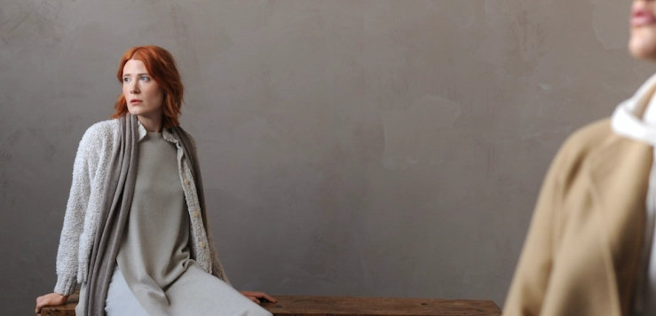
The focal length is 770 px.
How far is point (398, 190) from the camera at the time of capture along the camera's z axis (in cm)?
400

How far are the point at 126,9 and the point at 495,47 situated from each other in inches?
75.2

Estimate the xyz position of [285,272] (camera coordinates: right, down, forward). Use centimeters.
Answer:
(-22, 60, 404)

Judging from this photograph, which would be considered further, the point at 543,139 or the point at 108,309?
the point at 543,139

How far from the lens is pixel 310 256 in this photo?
4028 mm

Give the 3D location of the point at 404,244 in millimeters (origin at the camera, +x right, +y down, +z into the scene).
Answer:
(397, 450, 4014)

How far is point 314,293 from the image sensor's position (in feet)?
13.3

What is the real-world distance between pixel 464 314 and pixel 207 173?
1606mm

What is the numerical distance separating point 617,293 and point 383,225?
2865mm

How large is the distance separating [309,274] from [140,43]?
58.5 inches

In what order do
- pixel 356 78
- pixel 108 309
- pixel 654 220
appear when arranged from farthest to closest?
pixel 356 78 → pixel 108 309 → pixel 654 220

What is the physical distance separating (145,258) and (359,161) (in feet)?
4.47

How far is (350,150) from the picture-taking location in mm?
3993

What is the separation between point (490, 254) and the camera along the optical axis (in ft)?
13.2

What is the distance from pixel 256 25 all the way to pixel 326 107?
0.56 metres

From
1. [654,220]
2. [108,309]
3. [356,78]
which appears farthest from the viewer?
[356,78]

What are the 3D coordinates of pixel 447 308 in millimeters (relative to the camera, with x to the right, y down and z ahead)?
(495, 622, 3188)

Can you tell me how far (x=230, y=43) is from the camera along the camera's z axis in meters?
3.99

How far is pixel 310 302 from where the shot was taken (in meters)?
3.34

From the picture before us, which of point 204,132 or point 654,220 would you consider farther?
point 204,132

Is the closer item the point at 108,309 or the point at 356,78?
the point at 108,309

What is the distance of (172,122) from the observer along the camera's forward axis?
3.26m

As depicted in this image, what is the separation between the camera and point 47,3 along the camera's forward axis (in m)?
4.01
